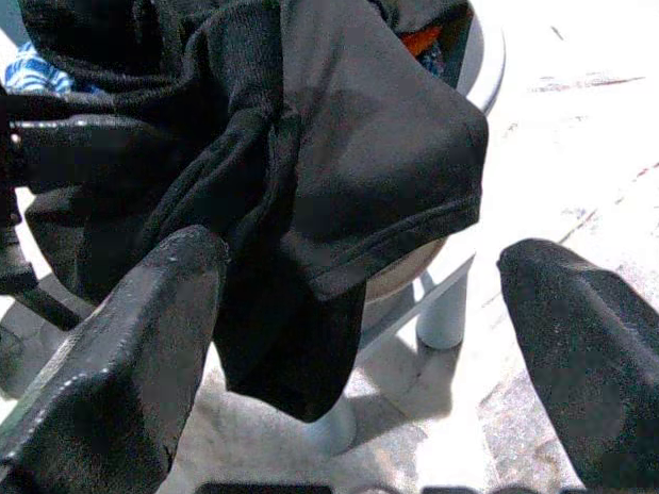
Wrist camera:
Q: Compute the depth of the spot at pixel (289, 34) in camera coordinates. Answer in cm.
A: 25.9
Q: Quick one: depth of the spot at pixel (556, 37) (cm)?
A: 115.0
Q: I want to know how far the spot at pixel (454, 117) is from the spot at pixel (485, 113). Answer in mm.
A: 29
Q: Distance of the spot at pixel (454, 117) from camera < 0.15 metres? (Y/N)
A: N
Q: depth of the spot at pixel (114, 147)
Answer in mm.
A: 171
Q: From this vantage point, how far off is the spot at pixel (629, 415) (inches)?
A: 2.4
